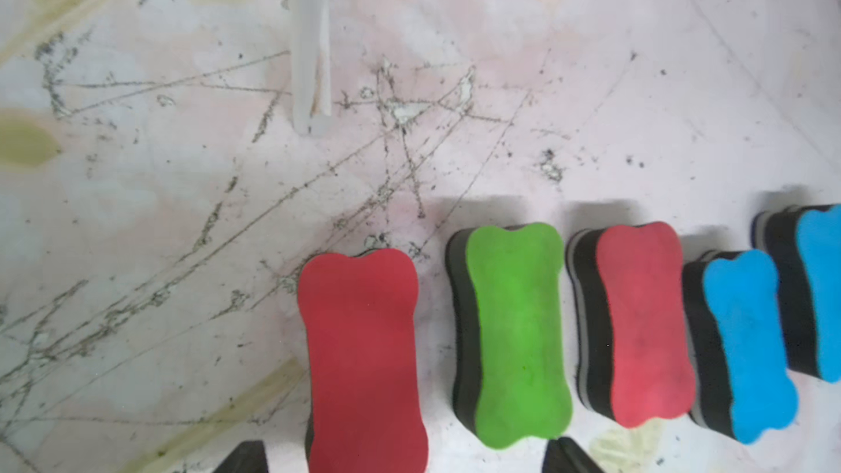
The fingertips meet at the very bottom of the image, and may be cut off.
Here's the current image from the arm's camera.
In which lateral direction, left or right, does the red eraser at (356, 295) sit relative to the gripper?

Left.

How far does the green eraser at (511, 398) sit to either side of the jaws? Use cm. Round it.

4cm to the right.

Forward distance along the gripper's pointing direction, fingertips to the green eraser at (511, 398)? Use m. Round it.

About 0.03m.

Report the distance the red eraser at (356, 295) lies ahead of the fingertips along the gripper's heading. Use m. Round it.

About 0.04m.

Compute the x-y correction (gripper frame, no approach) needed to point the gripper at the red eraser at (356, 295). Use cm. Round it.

1cm to the left; 2cm up.

